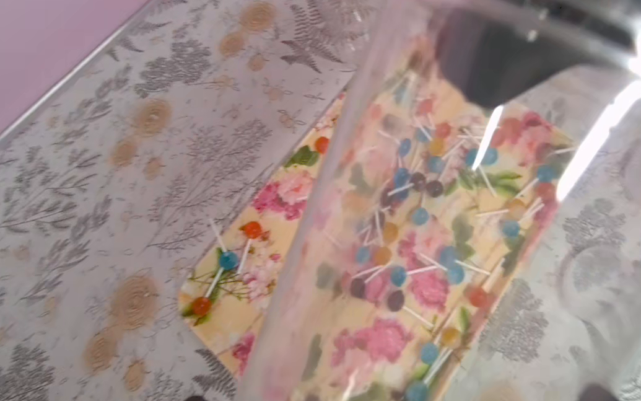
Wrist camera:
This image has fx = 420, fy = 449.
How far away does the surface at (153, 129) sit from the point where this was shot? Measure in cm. roughly 45.5 cm
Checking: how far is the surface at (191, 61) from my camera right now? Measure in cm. roughly 47.0 cm
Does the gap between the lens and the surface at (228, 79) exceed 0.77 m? no
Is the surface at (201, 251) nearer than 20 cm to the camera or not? no
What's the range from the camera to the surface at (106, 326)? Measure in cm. roughly 40.0 cm
